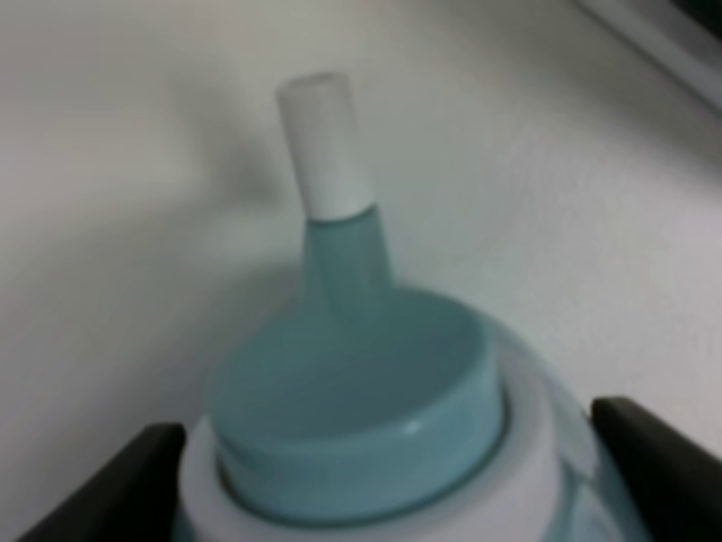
<question>Tell me the distance from the viewpoint to point [721, 373]. (Unit: millimeters)</question>
<answer>125</answer>
<question>Tell me the distance from the viewpoint to point [719, 286]. (Unit: millimeters)</question>
<answer>123</answer>
<question>How far is it from point [721, 373] over to point [719, 286], in millimeters?</question>
<answer>16</answer>
